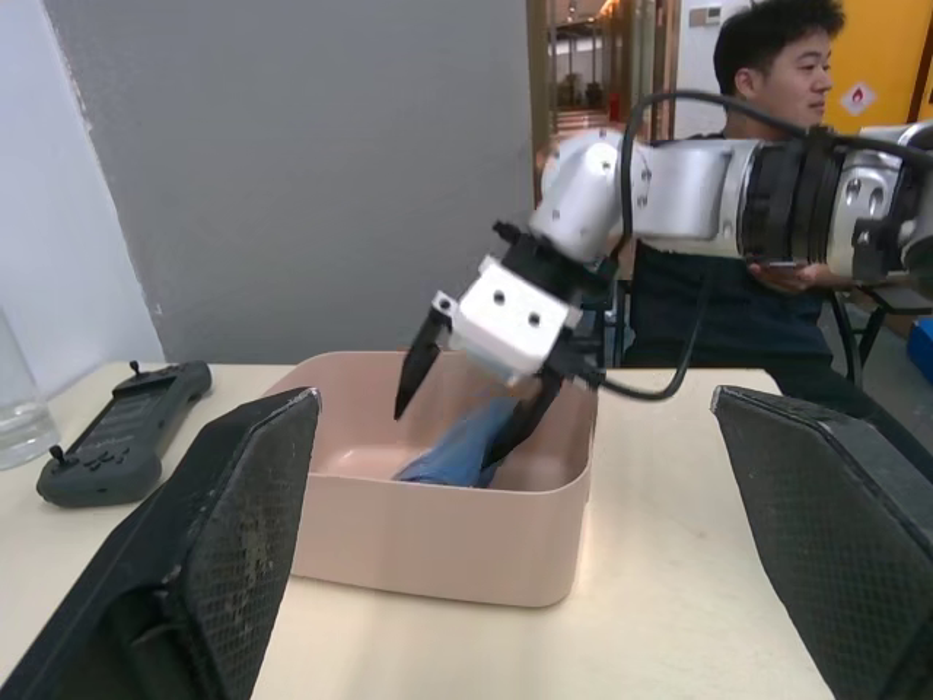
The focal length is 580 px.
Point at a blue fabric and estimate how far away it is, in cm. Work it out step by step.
Position in the image: (455, 460)
Edges: (449, 431), (490, 480)
Apparent span = √((490 − 449)² + (480 − 431)²) = 64 px
Physical span ≈ 4.3 cm
Distance = focal length × physical span ÷ apparent span = 580 × 4.3 ÷ 64 = 39.0 cm
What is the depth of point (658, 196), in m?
0.306
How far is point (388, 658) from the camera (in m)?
0.319
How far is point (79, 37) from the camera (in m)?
0.667
